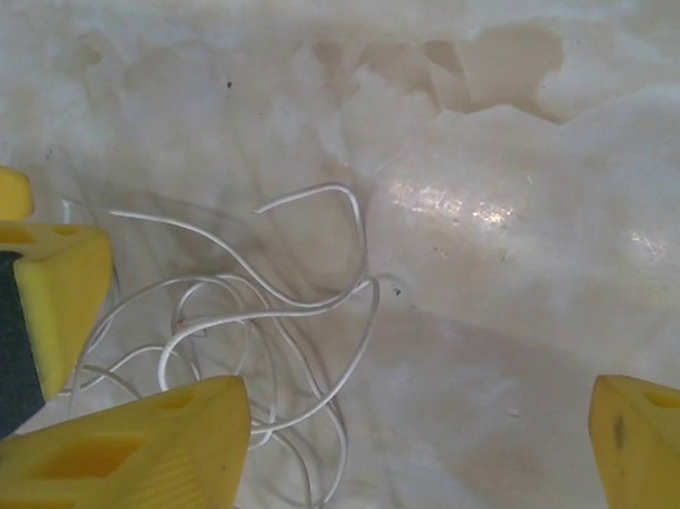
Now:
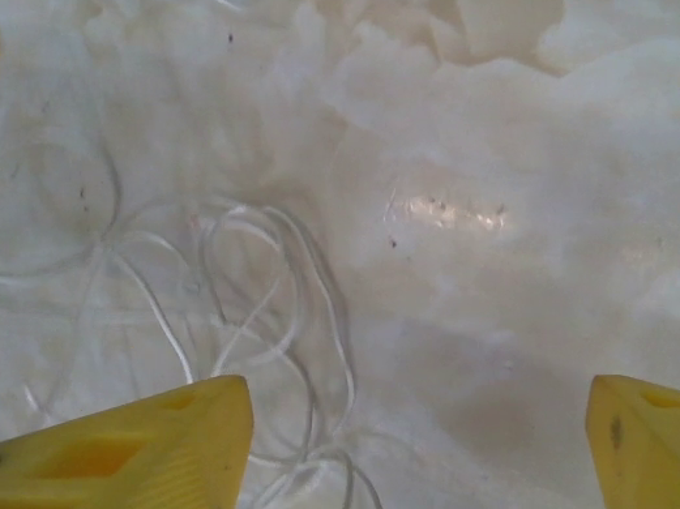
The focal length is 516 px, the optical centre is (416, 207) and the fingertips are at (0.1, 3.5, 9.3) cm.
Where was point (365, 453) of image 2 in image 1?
[371, 500]
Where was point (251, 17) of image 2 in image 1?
[249, 63]
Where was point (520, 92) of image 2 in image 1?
[520, 139]
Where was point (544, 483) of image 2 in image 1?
out of view
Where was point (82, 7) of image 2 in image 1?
[82, 53]
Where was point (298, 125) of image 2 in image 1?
[298, 172]
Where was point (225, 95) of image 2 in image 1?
[225, 142]
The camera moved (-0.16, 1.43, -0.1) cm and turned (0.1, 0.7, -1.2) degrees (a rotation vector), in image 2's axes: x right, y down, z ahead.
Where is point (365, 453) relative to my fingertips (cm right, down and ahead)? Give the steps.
Same point in image 1: (371, 500)
Lens distortion: small
Corrected for the turn = (371, 500) rotated by (-0.1, -0.7, 1.2) degrees = (358, 500)
Disparity in y = 500 - 453 = 47 px
Pixels from centre = 500 - 207 = 293 px
Depth = (focal length * move down - pixels from centre * move ahead) / disparity = (516 * 1.43 - 293 * (-0.1)) / 47 = (737.88 - (-29.3)) / 47 = 767.18 / 47 = 16.3 cm
Right of the camera = (x - centre x) * depth / focal length = (365 - 416) * 16.3 / 516 = -1.6 cm
Down from the camera = (y - centre y) * depth / focal length = (453 - 207) * 16.3 / 516 = 7.8 cm
From the fingertips = (right, down, depth) - fingertips = (-1.6, 7.8, 16.3) - (0.1, 3.5, 9.3) = (-1.7, 4.3, 7.0) cm
Is that point where the fingertips would close? no
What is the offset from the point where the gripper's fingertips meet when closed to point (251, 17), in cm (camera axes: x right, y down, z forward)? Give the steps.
Same point in image 1: (249, 63)
Lens distortion: small
Corrected for the turn = (249, 63) rotated by (-0.1, -0.7, 1.2) degrees = (245, 60)
Disparity in y = 60 - 17 = 43 px
Pixels from centre = 60 - 207 = -147 px
Depth = (focal length * move down - pixels from centre * move ahead) / disparity = (516 * 1.43 - (-147) * (-0.1)) / 43 = (737.88 - 14.7) / 43 = 723.18 / 43 = 16.8 cm
Right of the camera = (x - centre x) * depth / focal length = (251 - 416) * 16.8 / 516 = -5.4 cm
Down from the camera = (y - centre y) * depth / focal length = (17 - 207) * 16.8 / 516 = -6.2 cm
From the fingertips = (right, down, depth) - fingertips = (-5.4, -6.2, 16.8) - (0.1, 3.5, 9.3) = (-5.5, -9.7, 7.5) cm
Is that point where the fingertips would close? no
